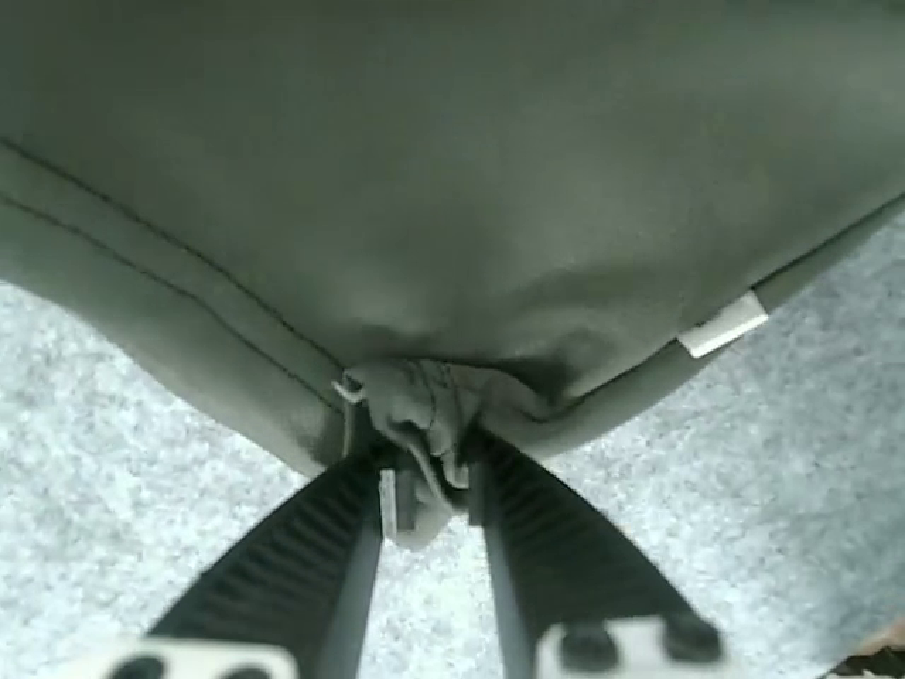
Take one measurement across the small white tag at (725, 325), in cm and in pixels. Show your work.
Physical size ≈ 1.8 cm
Endpoints: (686, 350), (760, 304)
Apparent size = √((760 - 686)² + (350 - 304)²) = 87 px
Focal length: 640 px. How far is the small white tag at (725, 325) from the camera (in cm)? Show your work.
Depth = focal length × physical size / apparent size = 640 × 1.8 / 87 = 13.2 cm
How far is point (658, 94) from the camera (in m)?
0.11
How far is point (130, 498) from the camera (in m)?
0.14
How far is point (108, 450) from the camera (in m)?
0.13
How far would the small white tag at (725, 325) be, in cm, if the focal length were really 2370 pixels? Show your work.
Depth = focal length × physical size / apparent size = 2370 × 1.8 / 87 = 49.0 cm
